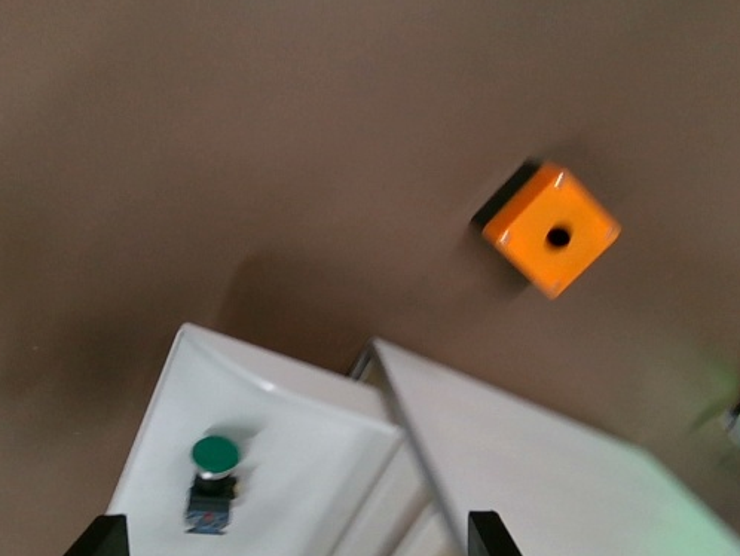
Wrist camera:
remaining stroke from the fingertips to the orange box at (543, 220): 0.296 m
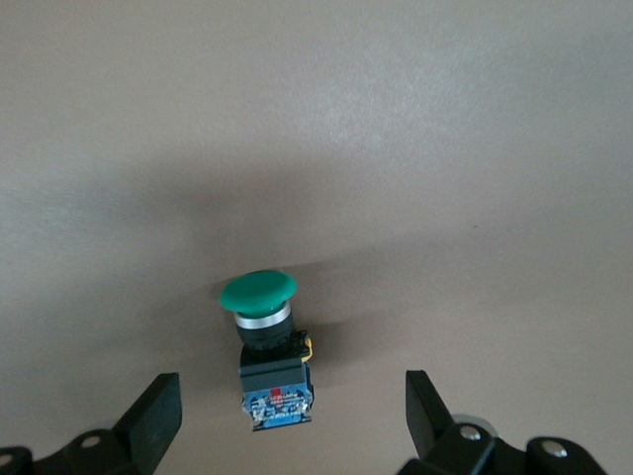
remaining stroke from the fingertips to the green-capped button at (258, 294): 0.031 m
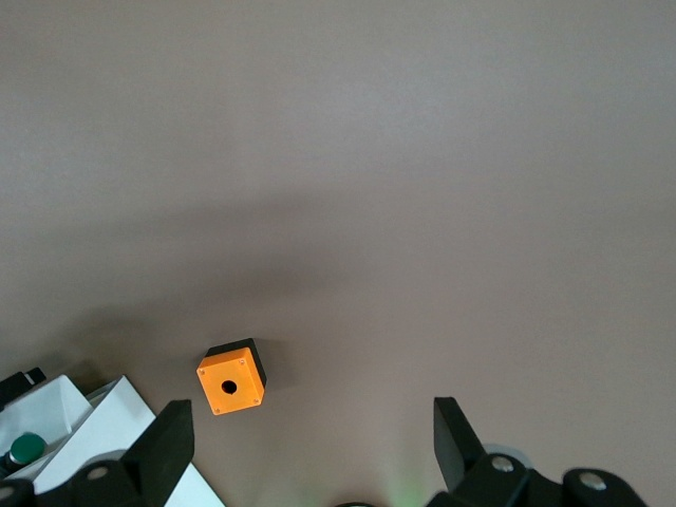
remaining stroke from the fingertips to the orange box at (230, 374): 0.393 m
